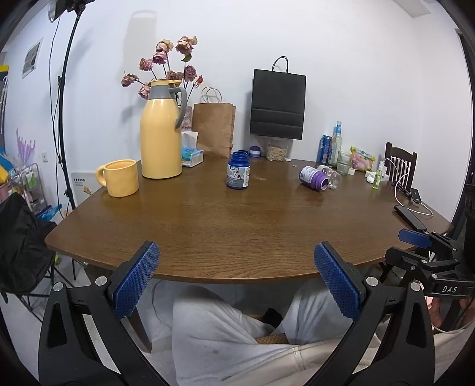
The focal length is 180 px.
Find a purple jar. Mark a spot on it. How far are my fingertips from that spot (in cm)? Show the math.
Where the fingertips would meet: pixel (235, 237), depth ≈ 13.1 cm
Purple jar: pixel (310, 177), depth ≈ 54.0 cm
Ahead = object depth − fingertip depth = 54.0 − 13.1 = 40.9 cm
Right of the fingertips ≈ 23.5 cm
Down from the fingertips ≈ -7.4 cm
Straight-line distance = √(ahead² + right² + down²) = √(40.9² + 23.5² + (-7.4)²) = 47.7 cm
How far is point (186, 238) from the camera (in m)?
0.30
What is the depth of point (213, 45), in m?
0.71
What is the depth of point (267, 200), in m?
0.46
